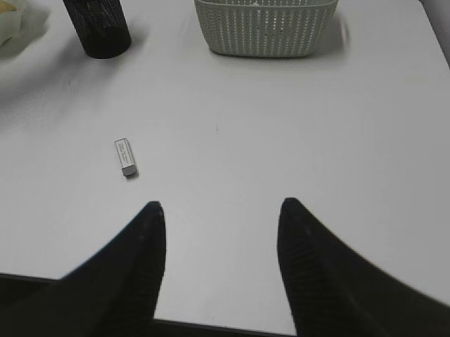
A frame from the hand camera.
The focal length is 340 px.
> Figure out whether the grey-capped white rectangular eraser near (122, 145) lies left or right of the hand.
left
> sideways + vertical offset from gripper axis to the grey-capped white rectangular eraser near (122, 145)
0.112 meters left and 0.082 meters down
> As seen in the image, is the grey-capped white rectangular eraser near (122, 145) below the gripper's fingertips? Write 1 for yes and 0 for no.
0
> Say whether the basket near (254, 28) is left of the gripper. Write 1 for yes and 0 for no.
0
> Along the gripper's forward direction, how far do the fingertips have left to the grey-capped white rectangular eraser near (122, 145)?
approx. 0.274 meters
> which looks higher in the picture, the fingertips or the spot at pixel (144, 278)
the fingertips
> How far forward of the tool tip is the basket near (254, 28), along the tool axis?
approx. 0.390 meters
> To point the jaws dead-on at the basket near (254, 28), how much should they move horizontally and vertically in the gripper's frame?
0.049 meters right and 0.037 meters up
